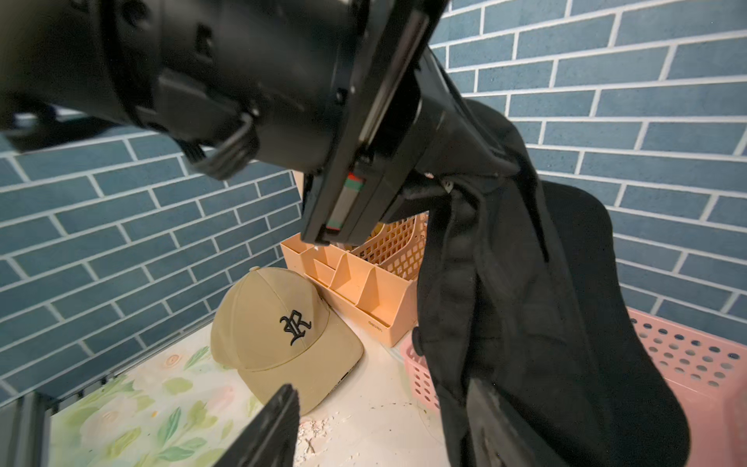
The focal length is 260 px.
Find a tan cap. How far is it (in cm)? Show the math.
Pixel: (278, 334)
Edges: (229, 290), (335, 386)
Apparent span = √((335 − 229)² + (386 − 290)²) = 143 px
True span ≈ 22.2 cm
Distance from the camera = focal length × true span ÷ apparent span = 260 × 22.2 ÷ 143 = 40.4 cm
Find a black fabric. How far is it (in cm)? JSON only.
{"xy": [509, 253], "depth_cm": 11.1}
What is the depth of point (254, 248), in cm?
66.8
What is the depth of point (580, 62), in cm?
38.0
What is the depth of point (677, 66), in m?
0.326
